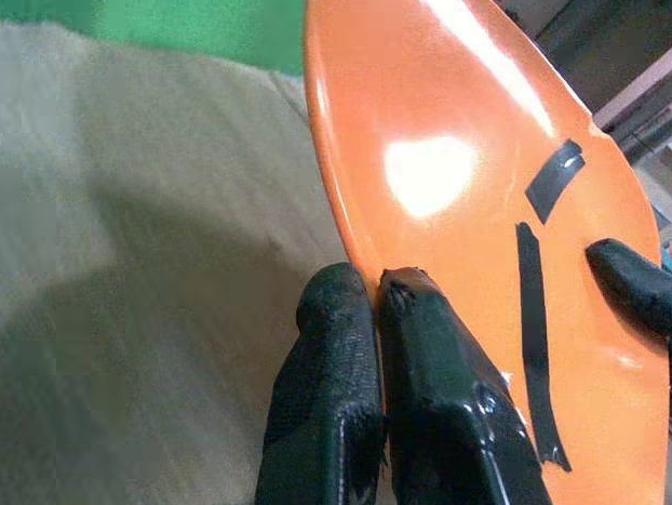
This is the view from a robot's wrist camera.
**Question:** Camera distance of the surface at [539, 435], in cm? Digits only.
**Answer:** 13.9

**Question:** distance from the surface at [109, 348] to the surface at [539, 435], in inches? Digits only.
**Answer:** 5.7

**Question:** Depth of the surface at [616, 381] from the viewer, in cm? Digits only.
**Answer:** 18.4

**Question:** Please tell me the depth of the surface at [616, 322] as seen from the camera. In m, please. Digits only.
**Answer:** 0.202

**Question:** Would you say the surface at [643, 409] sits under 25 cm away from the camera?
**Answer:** yes

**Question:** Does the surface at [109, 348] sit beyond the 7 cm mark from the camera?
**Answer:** yes

